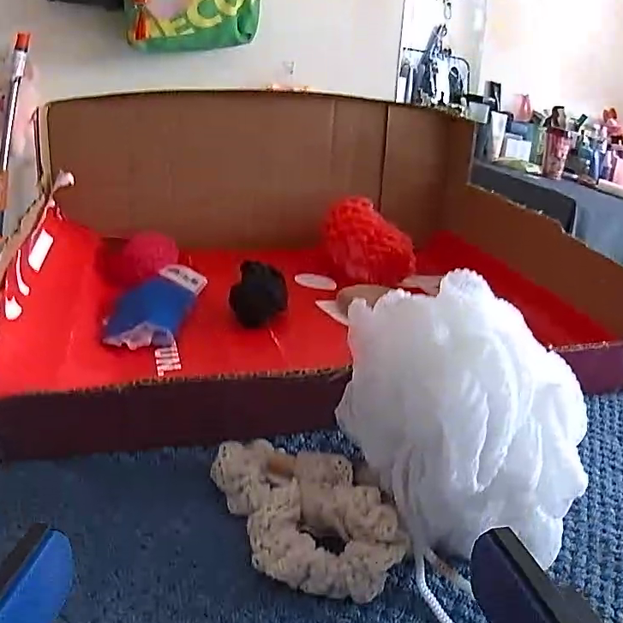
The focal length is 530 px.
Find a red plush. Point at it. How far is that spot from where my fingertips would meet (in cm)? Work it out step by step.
Where the fingertips would meet: at (266, 523), depth: about 13.1 cm
Red plush: at (365, 247), depth: about 37.7 cm
Ahead = object depth - fingertip depth = 37.7 - 13.1 = 24.6 cm
Right of the fingertips: about 7.2 cm
Down from the fingertips: about -13.7 cm
Total distance = sqrt(ahead^2 + right^2 + down^2) = sqrt(24.6^2 + 7.2^2 + (-13.7)^2) = 29.1 cm
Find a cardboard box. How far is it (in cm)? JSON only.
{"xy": [236, 173], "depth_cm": 40.8}
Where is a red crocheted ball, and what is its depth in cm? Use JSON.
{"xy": [146, 254], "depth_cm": 35.8}
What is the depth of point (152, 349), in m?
0.287
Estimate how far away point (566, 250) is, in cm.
32.0
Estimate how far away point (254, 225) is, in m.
0.435
